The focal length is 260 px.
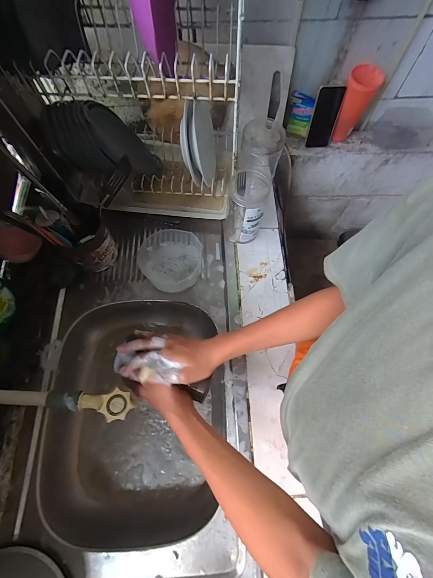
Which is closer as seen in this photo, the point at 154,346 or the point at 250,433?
the point at 154,346

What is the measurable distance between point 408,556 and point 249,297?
0.519 m

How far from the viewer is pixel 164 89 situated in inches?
17.15

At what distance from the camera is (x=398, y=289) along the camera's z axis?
19.7 centimetres

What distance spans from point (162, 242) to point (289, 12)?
2.036 ft

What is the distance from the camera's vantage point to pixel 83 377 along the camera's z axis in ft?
2.164

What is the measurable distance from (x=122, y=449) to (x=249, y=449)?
30.4cm

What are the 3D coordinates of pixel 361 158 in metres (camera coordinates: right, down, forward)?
(0.485, -0.436, 0.883)

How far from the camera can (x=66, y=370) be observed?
0.639m

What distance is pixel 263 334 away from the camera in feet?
1.370

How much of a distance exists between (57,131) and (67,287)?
34.7 cm

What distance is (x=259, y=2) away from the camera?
60.6 cm

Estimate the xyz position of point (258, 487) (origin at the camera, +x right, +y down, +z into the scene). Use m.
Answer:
(0.048, 0.230, 0.307)

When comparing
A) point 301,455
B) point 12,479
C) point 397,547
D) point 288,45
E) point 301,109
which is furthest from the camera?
point 301,109

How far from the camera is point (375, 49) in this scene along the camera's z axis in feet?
2.343

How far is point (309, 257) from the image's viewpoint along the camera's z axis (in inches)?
41.14

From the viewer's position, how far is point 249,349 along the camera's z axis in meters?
0.423

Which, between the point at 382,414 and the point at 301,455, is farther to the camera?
the point at 301,455

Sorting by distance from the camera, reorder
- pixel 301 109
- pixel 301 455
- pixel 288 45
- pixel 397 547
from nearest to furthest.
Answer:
pixel 397 547 < pixel 301 455 < pixel 288 45 < pixel 301 109

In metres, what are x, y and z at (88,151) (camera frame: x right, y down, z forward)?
(-0.287, -0.308, 0.590)

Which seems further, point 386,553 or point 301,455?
point 301,455

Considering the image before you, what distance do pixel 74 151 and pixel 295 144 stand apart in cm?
65.4

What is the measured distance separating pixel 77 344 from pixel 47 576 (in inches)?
16.19
